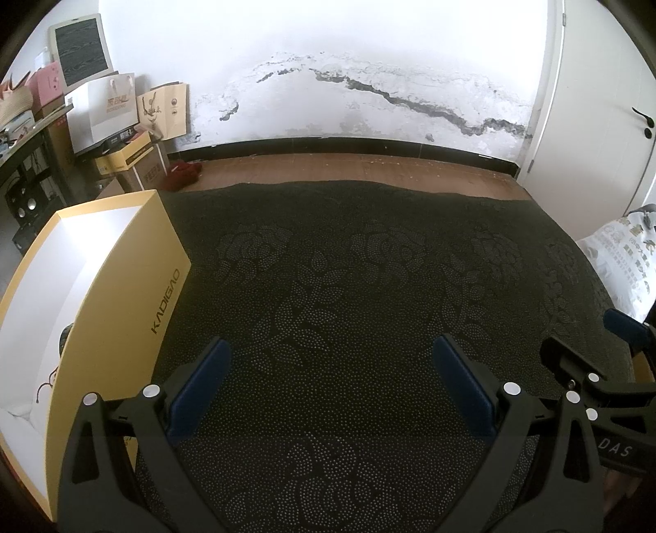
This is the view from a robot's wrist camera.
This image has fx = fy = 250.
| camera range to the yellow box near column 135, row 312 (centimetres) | 16.2 |
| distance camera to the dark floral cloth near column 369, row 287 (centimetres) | 25.4 |
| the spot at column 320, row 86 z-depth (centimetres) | 112.5 |
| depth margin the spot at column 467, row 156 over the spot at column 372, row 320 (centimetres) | 115.0 |
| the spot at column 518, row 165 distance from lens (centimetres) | 133.8 |
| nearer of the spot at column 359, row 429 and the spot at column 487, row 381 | spot at column 487, row 381 |
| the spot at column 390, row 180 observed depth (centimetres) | 123.7 |
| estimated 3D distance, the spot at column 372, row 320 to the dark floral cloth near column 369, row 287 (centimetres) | 3.8 |
